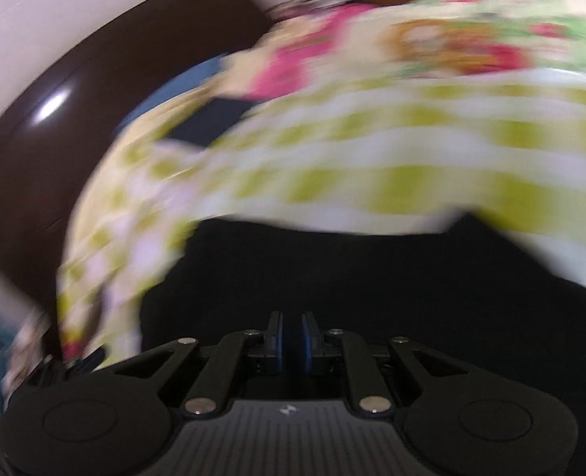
<question>how far away is point (182, 4) from the camera in this shot
A. 175 centimeters B. 88 centimeters</question>
<answer>B</answer>
<question>I need to know if point (204, 41) is closer than 60 centimeters to the camera.
A. Yes B. No</question>
<answer>B</answer>
<question>Say whether point (181, 307) sits closer to the lens than point (398, 277) does.
A. Yes B. No</question>
<answer>B</answer>
<question>Which is the more distant of point (415, 199) and point (463, 86)?
A. point (463, 86) B. point (415, 199)</question>
<answer>A</answer>
<question>Find the distance between point (422, 252) and the camera.
A. 20 centimeters B. 10 centimeters</question>
<answer>A</answer>
<question>How much distance lies between point (204, 41) and point (415, 199), point to point?
A. 238 centimeters B. 110 centimeters</question>
<answer>B</answer>
